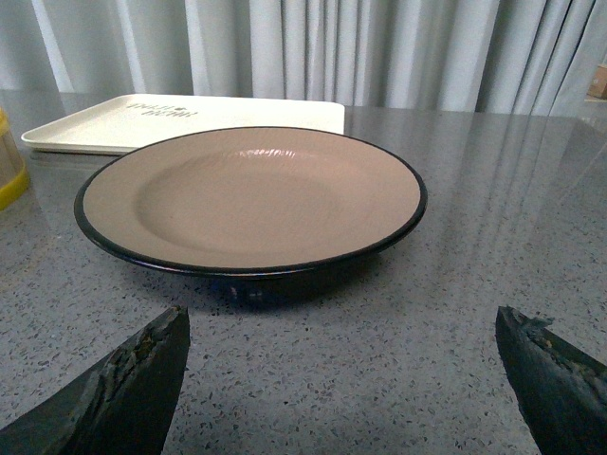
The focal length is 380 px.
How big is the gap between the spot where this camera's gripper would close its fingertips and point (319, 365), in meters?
0.090

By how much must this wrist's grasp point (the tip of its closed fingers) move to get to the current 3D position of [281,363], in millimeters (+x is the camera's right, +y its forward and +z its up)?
(-19, 81, -41)

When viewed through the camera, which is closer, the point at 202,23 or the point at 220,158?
the point at 220,158

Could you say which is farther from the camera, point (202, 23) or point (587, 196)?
point (202, 23)

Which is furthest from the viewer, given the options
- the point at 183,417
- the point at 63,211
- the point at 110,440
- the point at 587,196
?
the point at 587,196

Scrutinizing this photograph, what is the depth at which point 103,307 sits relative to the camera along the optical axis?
0.699 ft

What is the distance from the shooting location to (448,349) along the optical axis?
0.191 m

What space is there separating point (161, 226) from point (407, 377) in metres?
0.172

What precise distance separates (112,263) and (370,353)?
0.577 ft

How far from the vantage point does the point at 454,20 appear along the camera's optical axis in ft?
2.003

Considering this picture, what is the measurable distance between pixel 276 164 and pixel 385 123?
30.9 cm

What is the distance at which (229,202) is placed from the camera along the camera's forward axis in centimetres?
29.0

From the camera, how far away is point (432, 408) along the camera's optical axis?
16.2 centimetres

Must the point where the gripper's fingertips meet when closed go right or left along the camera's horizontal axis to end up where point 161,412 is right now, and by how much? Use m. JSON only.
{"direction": "left", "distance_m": 0.040}

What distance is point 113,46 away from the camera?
697 millimetres

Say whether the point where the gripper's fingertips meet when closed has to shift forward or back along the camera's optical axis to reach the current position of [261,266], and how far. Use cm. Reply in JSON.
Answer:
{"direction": "forward", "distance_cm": 6.6}

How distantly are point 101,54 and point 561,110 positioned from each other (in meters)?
0.842

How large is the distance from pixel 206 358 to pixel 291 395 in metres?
0.046

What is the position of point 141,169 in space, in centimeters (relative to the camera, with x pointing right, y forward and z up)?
(-11.9, 27.7, 4.6)

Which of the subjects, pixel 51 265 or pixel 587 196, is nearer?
pixel 51 265

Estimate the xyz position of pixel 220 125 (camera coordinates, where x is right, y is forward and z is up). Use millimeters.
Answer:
(-122, 552, 156)

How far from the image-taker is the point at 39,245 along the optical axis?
0.270 m

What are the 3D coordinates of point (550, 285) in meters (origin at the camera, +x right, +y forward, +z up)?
(0.158, 0.239, -0.034)

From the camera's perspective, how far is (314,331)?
0.200 meters

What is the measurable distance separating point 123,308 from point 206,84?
56.5 centimetres

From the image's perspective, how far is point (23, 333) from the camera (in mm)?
196

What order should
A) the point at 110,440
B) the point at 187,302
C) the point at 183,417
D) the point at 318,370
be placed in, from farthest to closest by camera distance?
the point at 187,302 > the point at 318,370 > the point at 183,417 > the point at 110,440
